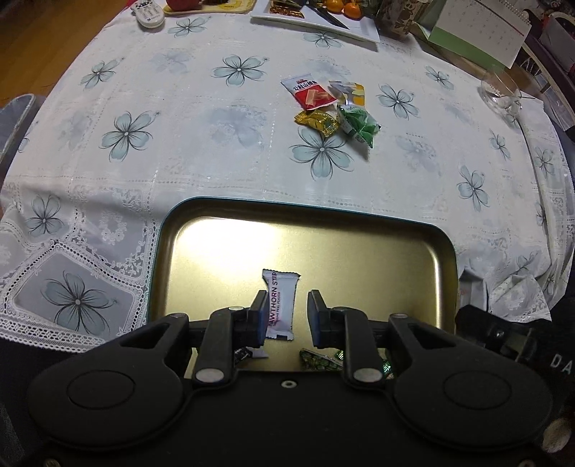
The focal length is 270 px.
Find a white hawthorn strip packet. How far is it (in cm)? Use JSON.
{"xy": [280, 305], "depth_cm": 23.4}
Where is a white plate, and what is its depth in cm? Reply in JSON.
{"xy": [322, 25], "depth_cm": 37.1}
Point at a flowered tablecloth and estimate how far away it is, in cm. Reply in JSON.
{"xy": [179, 143], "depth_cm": 28.4}
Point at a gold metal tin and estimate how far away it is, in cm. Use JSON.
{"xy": [359, 233], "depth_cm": 27.8}
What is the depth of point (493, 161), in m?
0.371
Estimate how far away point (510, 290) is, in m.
0.297
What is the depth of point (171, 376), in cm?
5.6
